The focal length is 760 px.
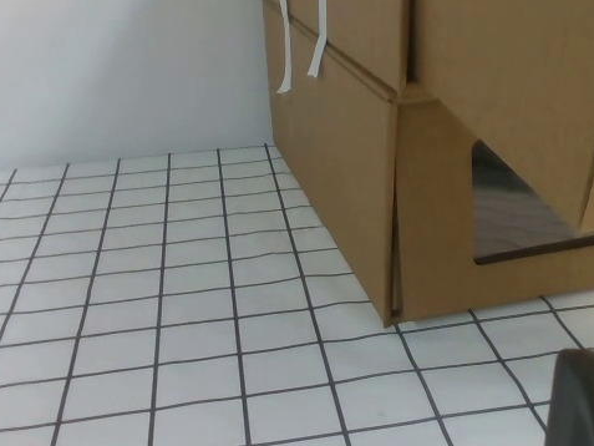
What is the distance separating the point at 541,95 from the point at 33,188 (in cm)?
57.3

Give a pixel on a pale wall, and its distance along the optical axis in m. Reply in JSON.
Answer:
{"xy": [91, 49], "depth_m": 0.744}

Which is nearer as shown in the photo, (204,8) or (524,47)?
(524,47)

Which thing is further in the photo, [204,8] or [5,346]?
[204,8]

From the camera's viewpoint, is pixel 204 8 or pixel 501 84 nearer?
pixel 501 84

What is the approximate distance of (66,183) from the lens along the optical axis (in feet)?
2.423

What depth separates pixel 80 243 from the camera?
0.613m

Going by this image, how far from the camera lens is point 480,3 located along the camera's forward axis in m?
0.304

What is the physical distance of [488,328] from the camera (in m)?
0.449

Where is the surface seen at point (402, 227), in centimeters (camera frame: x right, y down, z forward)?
(6.1, 0.2, 43.2)

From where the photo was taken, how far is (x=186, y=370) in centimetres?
44.0

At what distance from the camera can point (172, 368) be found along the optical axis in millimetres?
444

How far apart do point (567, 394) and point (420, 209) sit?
0.326 m

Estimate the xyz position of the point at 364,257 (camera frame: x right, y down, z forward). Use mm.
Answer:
(44, 22, 489)

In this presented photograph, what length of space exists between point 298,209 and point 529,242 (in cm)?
22.3

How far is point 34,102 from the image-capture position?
2.506ft

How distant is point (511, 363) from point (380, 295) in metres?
0.089

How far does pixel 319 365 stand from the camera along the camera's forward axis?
1.417ft
